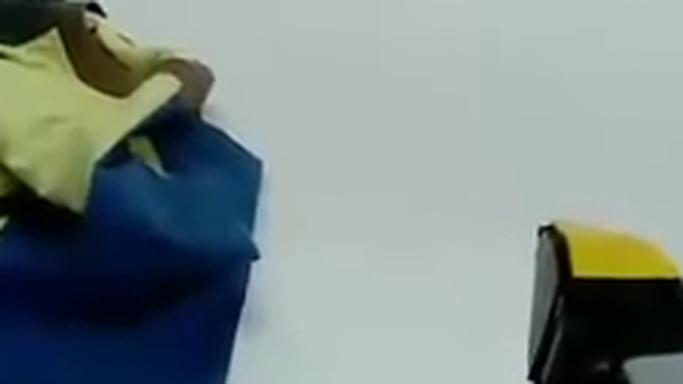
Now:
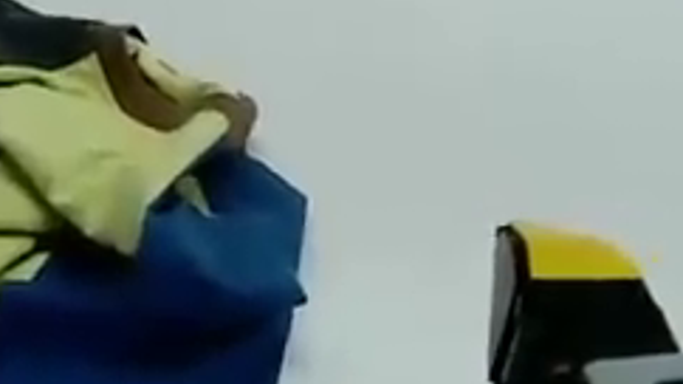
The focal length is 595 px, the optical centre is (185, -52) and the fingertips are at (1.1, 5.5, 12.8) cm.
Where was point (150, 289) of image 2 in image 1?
[102, 247]
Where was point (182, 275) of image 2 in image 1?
[136, 234]
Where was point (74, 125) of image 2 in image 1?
[32, 93]
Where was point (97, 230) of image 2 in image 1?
[50, 190]
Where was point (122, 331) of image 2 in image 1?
[75, 290]
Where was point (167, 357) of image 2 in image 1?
[120, 314]
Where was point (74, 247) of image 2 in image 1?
[30, 208]
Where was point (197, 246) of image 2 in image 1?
[151, 206]
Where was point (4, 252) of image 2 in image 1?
out of view
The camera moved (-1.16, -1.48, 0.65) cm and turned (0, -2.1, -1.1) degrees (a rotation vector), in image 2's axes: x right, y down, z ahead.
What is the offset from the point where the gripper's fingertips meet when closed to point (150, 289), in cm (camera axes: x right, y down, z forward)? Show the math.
Match in image 1: (102, 247)
Lens distortion: too large to triangulate
Estimated depth ≈ 18.0 cm
Right of the camera ≈ -1.2 cm
Down from the camera ≈ 11.7 cm
Offset = (right, down, depth) − fingertips = (-1.2, 11.7, 18.0) − (1.1, 5.5, 12.8) = (-2.3, 6.2, 5.2) cm
Between the fingers? no
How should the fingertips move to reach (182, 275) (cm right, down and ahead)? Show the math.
Match in image 1: (136, 234)
Lens distortion: too large to triangulate
Estimated depth ≈ 18.0 cm
Right of the camera ≈ -0.1 cm
Down from the camera ≈ 11.0 cm
Offset = (right, down, depth) − fingertips = (-0.1, 11.0, 18.0) − (1.1, 5.5, 12.8) = (-1.2, 5.5, 5.2) cm
Between the fingers? no
